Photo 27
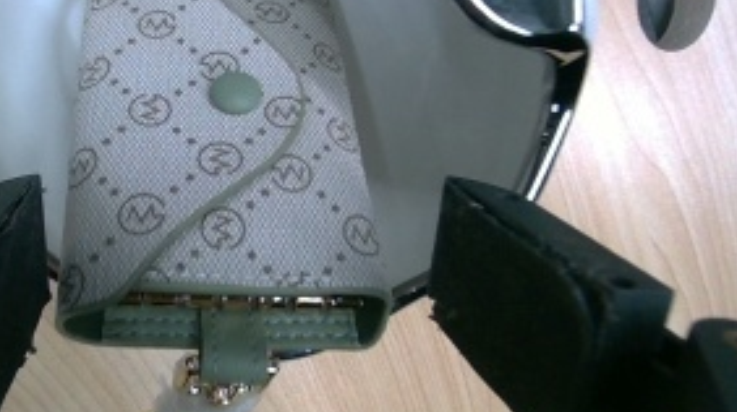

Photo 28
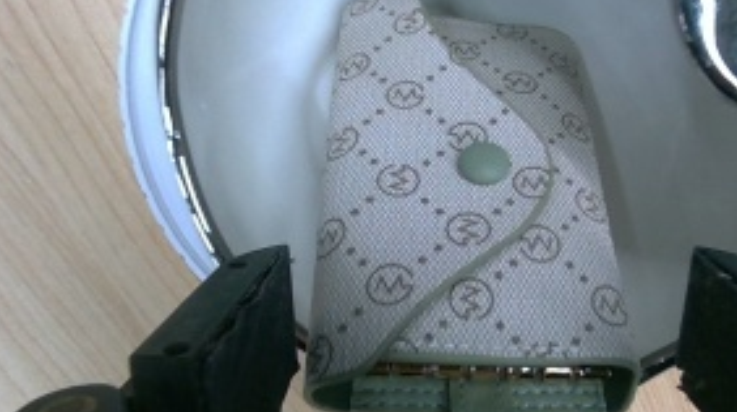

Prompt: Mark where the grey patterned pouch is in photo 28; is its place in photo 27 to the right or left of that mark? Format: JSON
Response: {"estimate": "left"}

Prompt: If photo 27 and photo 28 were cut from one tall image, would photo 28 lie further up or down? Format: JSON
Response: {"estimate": "up"}

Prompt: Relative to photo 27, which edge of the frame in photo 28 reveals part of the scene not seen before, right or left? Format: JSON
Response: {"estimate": "left"}

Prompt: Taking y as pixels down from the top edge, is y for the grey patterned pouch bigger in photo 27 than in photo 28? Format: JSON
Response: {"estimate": "no"}

